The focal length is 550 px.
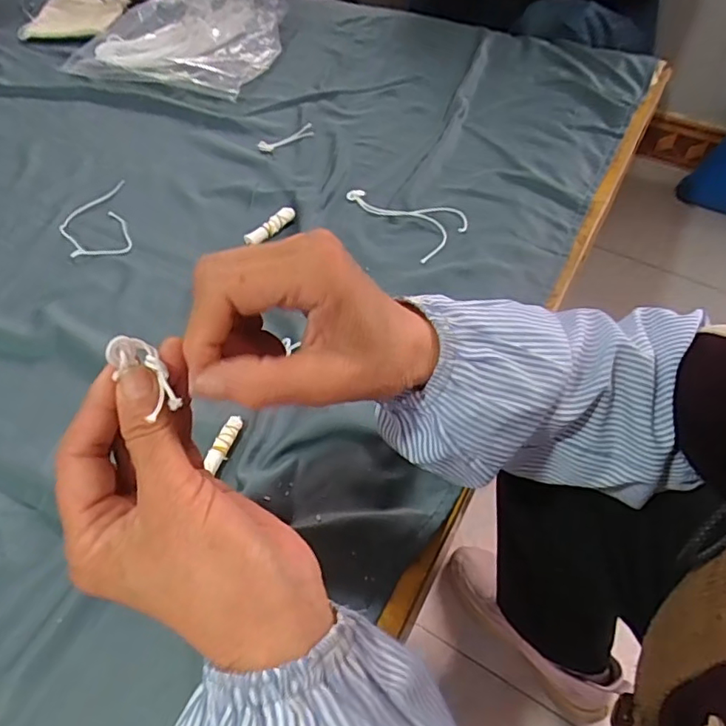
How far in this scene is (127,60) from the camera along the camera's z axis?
2.827 feet

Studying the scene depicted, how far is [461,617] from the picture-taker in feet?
2.696

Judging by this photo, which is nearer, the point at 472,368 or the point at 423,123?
the point at 472,368

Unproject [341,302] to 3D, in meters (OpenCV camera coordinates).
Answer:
(-0.009, -0.026, 0.240)

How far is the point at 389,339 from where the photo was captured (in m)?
0.259

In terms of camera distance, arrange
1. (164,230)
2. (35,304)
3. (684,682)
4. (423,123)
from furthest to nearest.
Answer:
(423,123) → (164,230) → (35,304) → (684,682)

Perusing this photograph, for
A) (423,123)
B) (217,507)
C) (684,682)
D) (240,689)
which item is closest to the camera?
(240,689)

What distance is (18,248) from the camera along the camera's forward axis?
59.9 cm

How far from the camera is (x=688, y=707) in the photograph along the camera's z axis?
25.3cm

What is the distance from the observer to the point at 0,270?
0.572 metres

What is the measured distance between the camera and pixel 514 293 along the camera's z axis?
0.568 m

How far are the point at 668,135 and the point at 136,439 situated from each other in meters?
1.914

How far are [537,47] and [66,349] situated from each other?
885 millimetres

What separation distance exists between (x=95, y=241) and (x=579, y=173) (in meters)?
0.581

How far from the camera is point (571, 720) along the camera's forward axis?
2.434ft

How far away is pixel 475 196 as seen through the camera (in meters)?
0.654

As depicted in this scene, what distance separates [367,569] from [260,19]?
953 mm

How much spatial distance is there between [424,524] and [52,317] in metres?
0.408

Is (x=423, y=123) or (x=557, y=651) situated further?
(x=423, y=123)

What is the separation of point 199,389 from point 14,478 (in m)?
0.289

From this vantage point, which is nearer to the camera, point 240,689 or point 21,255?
point 240,689

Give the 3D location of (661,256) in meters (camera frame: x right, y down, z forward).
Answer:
(0.728, -0.259, 1.350)

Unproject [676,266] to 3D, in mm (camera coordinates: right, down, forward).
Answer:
(761, -234, 1342)
